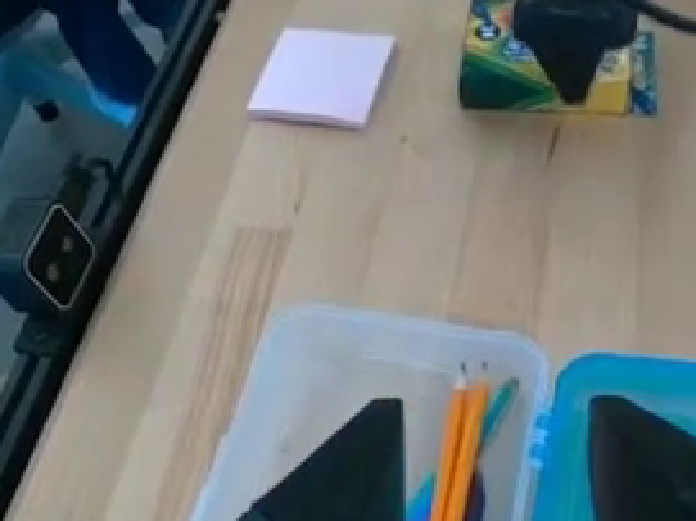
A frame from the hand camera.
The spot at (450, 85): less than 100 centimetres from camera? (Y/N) Y.
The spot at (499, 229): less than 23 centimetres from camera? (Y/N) N.
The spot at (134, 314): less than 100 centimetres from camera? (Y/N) Y.
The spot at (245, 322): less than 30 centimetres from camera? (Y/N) N.
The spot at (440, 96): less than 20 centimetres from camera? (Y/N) N.
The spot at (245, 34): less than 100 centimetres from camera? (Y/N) Y.
